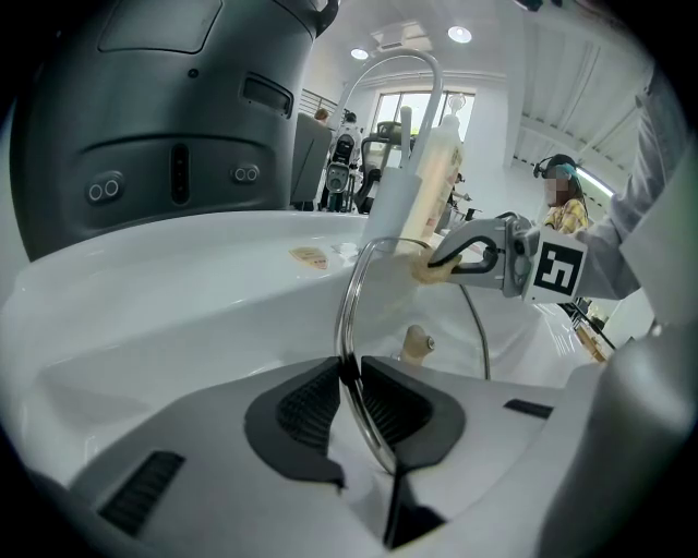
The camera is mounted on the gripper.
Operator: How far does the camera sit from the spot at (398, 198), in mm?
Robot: The depth is 199 millimetres.
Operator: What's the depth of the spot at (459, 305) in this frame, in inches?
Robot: I'd estimate 12.3 inches.
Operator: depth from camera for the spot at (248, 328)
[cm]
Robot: Estimated at 10.7 centimetres.
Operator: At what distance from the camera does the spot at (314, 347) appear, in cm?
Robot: That's 17.2 centimetres.
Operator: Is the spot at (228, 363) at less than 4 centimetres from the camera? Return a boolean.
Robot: false
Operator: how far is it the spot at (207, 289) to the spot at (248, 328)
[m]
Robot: I'd say 0.041 metres.
